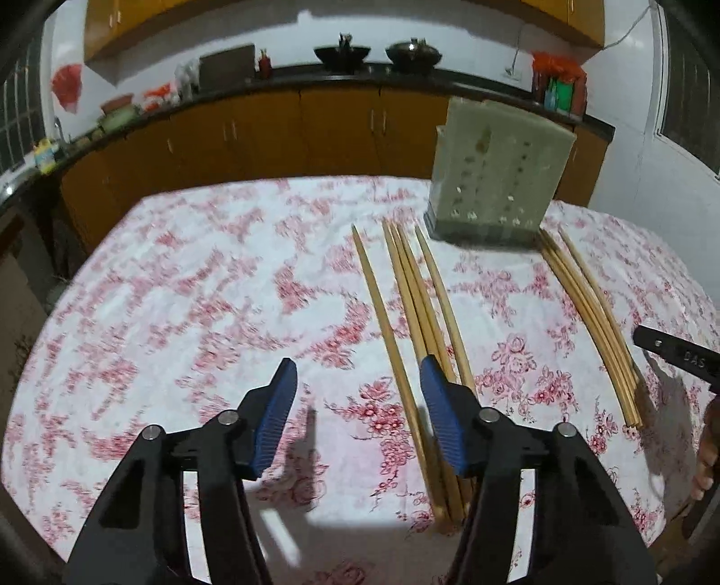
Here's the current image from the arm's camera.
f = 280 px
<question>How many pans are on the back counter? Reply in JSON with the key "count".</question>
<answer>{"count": 2}</answer>
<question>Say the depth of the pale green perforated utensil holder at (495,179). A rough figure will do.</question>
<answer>22cm</answer>
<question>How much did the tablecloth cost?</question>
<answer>I can't tell the tablecloth's price from a photo.</answer>
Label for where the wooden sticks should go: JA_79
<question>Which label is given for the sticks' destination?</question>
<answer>The sticks' destination label is JA_79.</answer>
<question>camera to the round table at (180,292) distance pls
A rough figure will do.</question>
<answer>21cm</answer>
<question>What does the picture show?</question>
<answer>A gripper is over a table with a red-and-white floral cloth, long wooden sticks and a pale green holder, with a kitchen counter and wooden cabinets behind.</answer>
